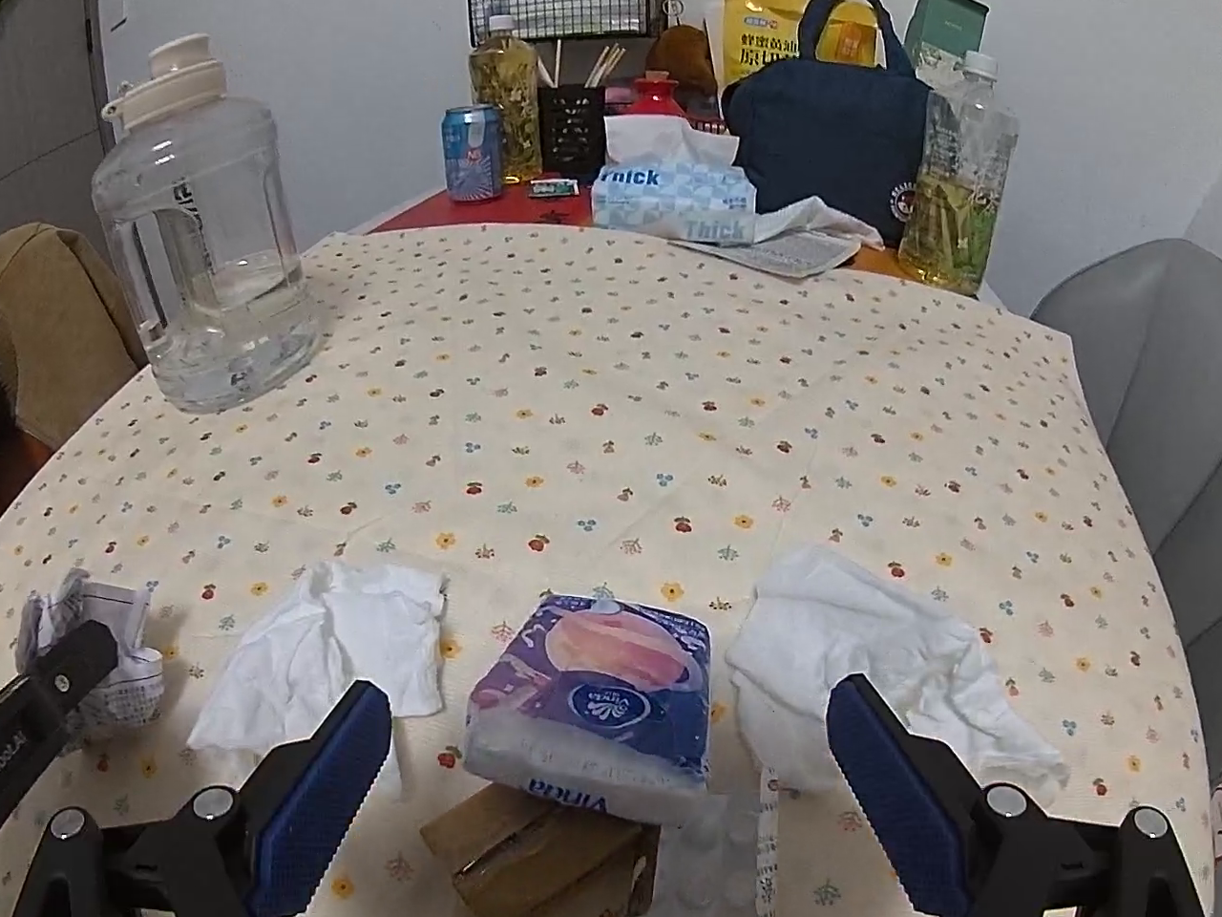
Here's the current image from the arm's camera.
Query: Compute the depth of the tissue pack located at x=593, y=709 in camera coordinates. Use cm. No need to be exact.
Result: That's 13 cm.
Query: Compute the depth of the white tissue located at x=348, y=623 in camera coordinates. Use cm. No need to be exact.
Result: That's 18 cm.
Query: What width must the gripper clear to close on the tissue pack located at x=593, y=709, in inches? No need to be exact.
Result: Roughly 2 in.
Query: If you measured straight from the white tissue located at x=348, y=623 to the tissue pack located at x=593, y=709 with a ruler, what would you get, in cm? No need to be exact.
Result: The distance is about 9 cm.
